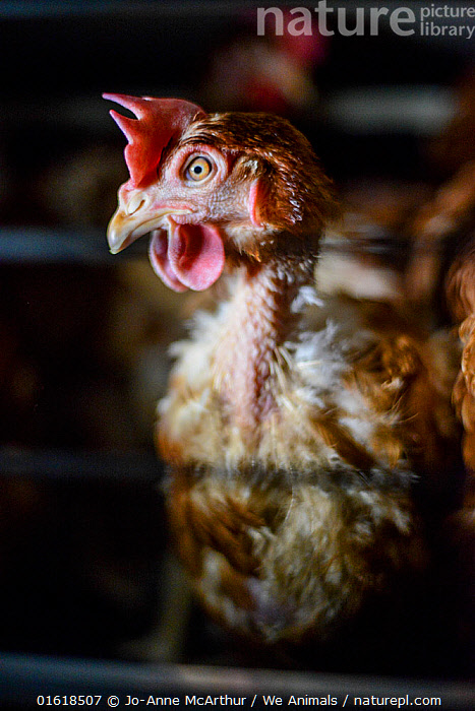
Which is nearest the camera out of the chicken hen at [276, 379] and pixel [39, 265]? the chicken hen at [276, 379]
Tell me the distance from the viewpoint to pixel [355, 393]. about 25.1 cm
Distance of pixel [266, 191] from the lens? about 23.1 cm
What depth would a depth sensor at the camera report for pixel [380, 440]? about 25.1 cm
